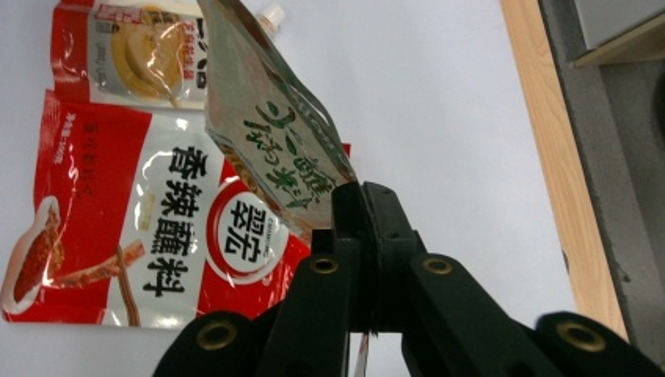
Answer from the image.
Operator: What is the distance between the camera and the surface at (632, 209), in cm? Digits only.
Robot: 126.7
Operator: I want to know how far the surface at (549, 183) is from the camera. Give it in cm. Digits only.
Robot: 39.7
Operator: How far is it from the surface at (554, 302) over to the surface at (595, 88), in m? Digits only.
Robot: 1.340
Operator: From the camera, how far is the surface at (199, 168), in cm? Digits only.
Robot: 26.3
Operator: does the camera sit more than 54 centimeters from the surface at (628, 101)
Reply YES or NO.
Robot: YES
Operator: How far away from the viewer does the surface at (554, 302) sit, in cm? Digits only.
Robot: 35.1
